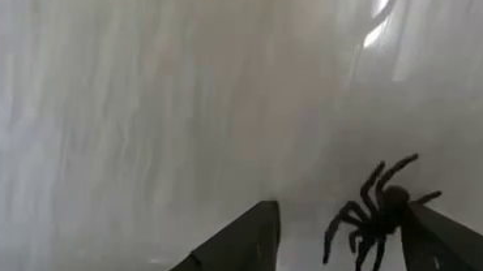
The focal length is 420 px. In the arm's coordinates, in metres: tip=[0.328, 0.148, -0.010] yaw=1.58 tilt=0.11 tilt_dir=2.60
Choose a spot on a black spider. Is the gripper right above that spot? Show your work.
Black spider: at (376, 222)
Going straight down, the gripper lands at: (340, 220)
Offset right in the picture ≈ 0.009 m
Offset up in the picture ≈ 0.001 m
Picture right, in the arm's axes = (cos(yaw), sin(yaw)) = (cos(1.58), sin(1.58)) = (-0.009, 1.000)
Picture up, in the arm's axes = (-sin(yaw), cos(yaw)) = (-1.000, -0.009)
Move = offset right * picture right + offset up * picture up = 0.009 * (-0.009, 1.000) + 0.001 * (-1.000, -0.009) = (-0.001, 0.009) m
Goal = tip + move = (0.328, 0.148) + (-0.001, 0.009) = (0.327, 0.157) m
Length of the move = sqrt((-0.001)^2 + 0.009^2) = 0.009 m
Lined up (within 0.02 m)? 0.009 < 0.02, so yes
